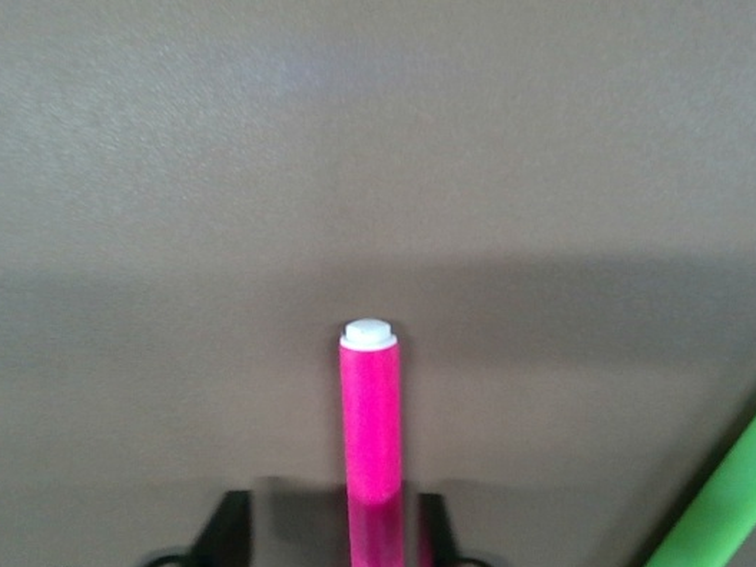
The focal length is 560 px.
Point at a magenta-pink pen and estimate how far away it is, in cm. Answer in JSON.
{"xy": [368, 350], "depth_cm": 14.1}
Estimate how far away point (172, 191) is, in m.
0.149
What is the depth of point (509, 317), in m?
0.153
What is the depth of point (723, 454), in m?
0.159
